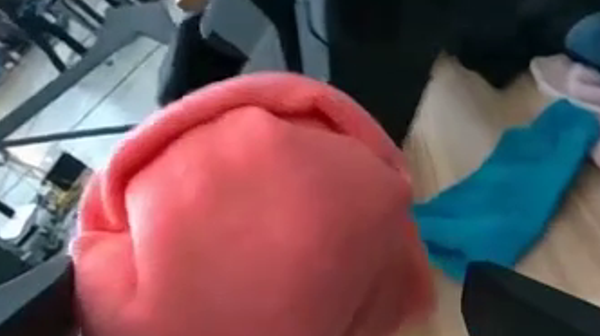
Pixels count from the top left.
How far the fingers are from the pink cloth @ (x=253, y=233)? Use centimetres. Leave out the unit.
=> 2.2
